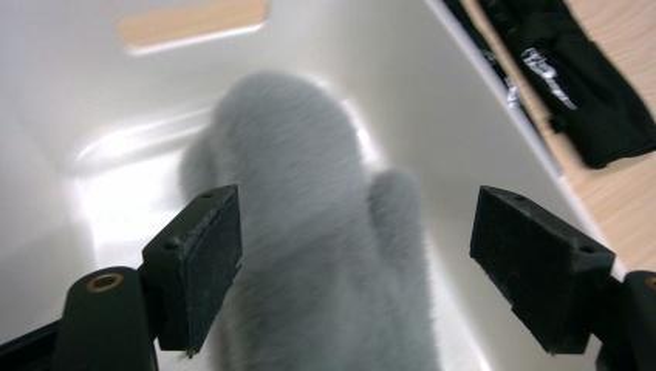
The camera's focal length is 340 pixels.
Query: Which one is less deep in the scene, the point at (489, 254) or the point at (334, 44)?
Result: point at (489, 254)
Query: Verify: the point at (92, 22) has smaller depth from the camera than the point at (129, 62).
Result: yes
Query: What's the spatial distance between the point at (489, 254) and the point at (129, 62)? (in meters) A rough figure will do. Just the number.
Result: 0.18
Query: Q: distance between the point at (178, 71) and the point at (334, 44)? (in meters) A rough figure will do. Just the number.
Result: 0.09
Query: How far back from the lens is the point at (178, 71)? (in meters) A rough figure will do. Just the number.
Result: 0.18
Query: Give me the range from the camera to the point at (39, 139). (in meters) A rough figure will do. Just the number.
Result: 0.17
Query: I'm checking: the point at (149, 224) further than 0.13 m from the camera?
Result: yes
